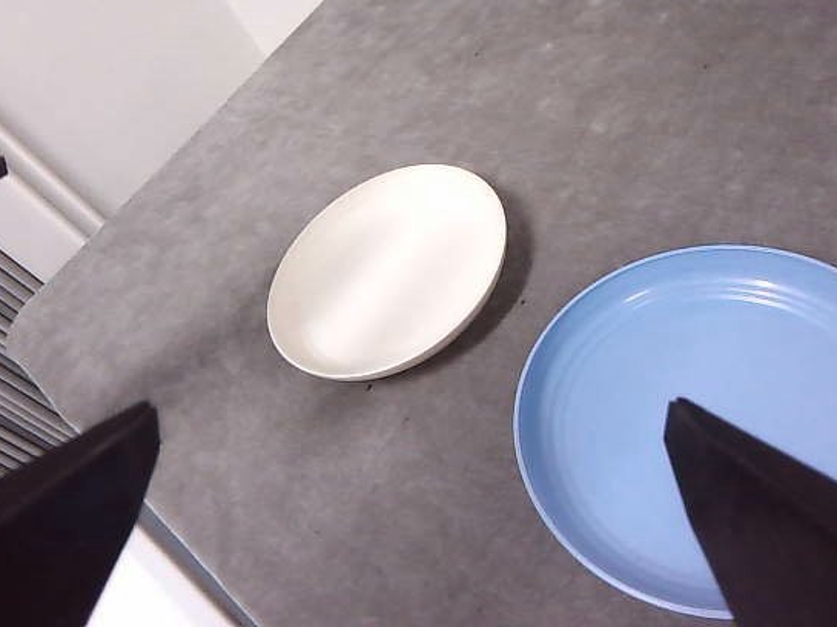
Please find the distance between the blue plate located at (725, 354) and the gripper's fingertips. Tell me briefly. roughly 30.7 centimeters
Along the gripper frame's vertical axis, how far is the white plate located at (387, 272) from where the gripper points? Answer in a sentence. The gripper should go 13.6 centimeters down.
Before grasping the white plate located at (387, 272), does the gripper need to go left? Yes.
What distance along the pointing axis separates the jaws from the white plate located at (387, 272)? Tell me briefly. Roughly 39.5 centimeters.
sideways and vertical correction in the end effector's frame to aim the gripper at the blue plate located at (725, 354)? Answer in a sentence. Shift 17.0 centimeters right and 11.4 centimeters down.
